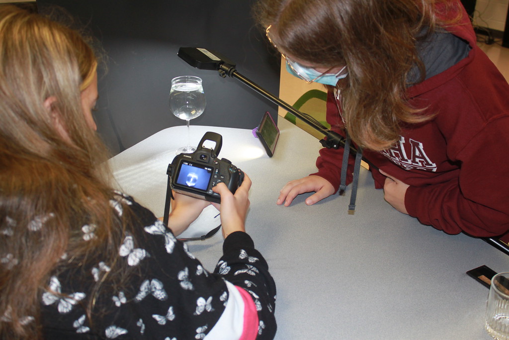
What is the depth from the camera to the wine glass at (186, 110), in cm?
126.4
